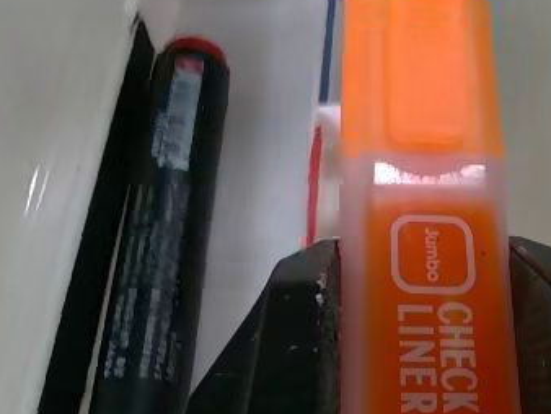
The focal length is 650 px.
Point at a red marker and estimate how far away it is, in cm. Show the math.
Location: (142, 377)
Edge pixels: (106, 315), (197, 329)
Size in pixels = sqrt((197 - 106)^2 + (329 - 315)^2) = 92 px
Physical size: about 1.8 cm
Distance from the camera = focal length * physical size / size in pixels = 650 * 1.8 / 92 = 12.7 cm
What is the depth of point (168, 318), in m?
0.125
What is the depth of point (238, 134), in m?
0.165
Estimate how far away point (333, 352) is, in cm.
8.2
